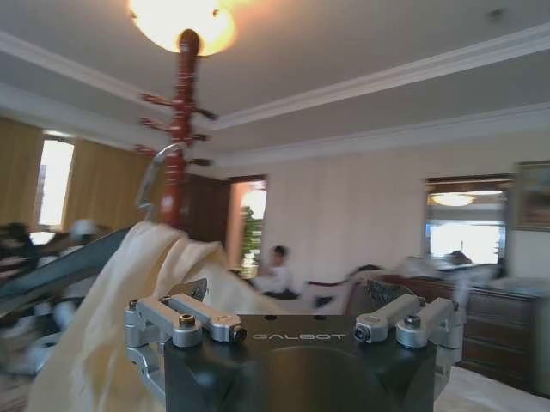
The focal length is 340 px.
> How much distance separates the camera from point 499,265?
277.4 cm
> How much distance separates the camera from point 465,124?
335.2 cm
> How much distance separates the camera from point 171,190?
106.7 cm
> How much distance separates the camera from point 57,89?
364.0 cm
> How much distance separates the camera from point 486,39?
232.4 cm
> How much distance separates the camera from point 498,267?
274.8 cm
